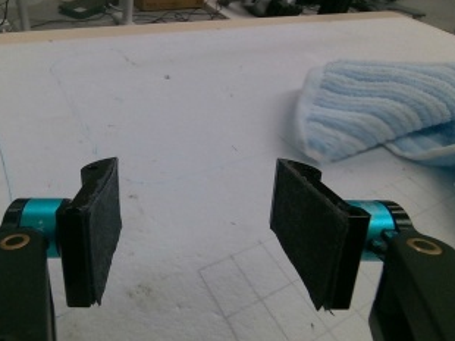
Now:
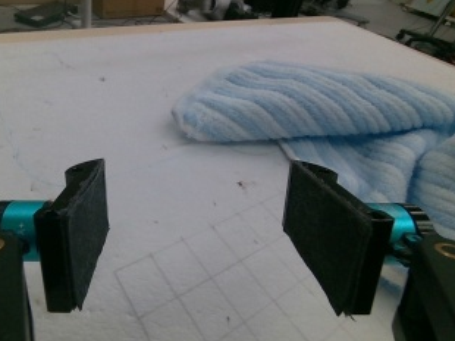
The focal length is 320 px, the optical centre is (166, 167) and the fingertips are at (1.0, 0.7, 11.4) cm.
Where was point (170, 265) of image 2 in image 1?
[251, 267]
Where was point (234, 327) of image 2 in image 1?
[318, 334]
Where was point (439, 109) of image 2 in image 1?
out of view
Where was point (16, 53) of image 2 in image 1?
[84, 49]
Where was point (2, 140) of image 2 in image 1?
[80, 135]
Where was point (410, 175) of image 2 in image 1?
out of view
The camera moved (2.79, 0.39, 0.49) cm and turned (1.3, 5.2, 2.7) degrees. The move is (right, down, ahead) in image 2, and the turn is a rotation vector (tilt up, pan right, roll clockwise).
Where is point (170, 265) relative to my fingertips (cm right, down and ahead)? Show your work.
In image 1: (251, 267)
Lens distortion: small
With the camera's turn undone = (251, 267) rotated by (-1.3, -5.2, -2.7) degrees = (226, 270)
Parallax in x = 226 - 170 = 56 px
Pixels from centre = 226 - 166 = 60 px
Depth = (focal length * move right - pixels from centre * move ahead) / parallax = (320 * 2.79 - 60 * 0.49) / 56 = (892.8 - 29.4) / 56 = 863.4 / 56 = 15.4 cm
Right of the camera = (x - centre x) * depth / focal length = (170 - 166) * 15.4 / 320 = 0.2 cm
Down from the camera = (y - centre y) * depth / focal length = (265 - 167) * 15.4 / 320 = 4.7 cm
From the fingertips = (right, down, depth) - fingertips = (0.2, 4.7, 15.4) - (1.0, 0.7, 11.4) = (-0.8, 4.0, 4.0) cm
Between the fingers? no
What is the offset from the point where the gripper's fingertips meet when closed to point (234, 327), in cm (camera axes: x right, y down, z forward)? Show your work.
In image 1: (318, 334)
Lens distortion: small
With the camera's turn undone = (318, 334) rotated by (-1.3, -5.2, -2.7) degrees = (293, 330)
Parallax in x = 293 - 234 = 59 px
Pixels from centre = 293 - 166 = 127 px
Depth = (focal length * move right - pixels from centre * move ahead) / parallax = (320 * 2.79 - 127 * 0.49) / 59 = (892.8 - 62.23) / 59 = 830.57 / 59 = 14.1 cm
Right of the camera = (x - centre x) * depth / focal length = (234 - 166) * 14.1 / 320 = 3.0 cm
Down from the camera = (y - centre y) * depth / focal length = (327 - 167) * 14.1 / 320 = 7.0 cm
From the fingertips = (right, down, depth) - fingertips = (3.0, 7.0, 14.1) - (1.0, 0.7, 11.4) = (2.0, 6.3, 2.7) cm
Between the fingers? no
